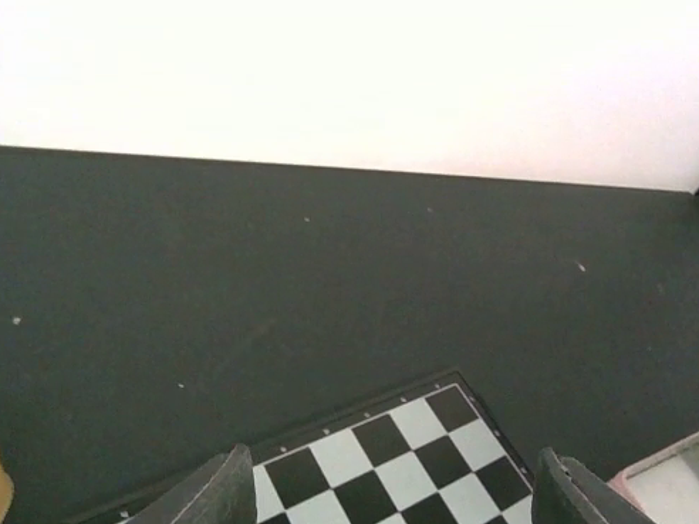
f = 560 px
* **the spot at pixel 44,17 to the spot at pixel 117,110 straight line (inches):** 3.6
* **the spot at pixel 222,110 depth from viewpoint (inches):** 22.3
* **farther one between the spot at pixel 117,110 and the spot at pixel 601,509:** spot at pixel 117,110
